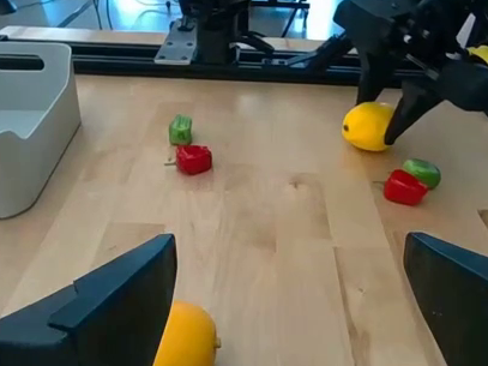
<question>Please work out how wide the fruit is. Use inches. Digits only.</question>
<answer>1.7</answer>
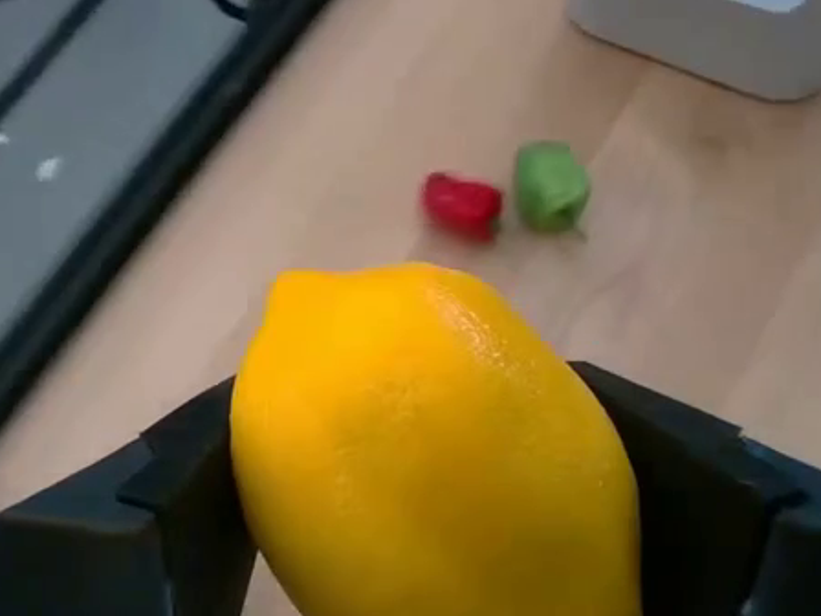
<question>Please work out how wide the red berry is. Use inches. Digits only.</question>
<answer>1.3</answer>
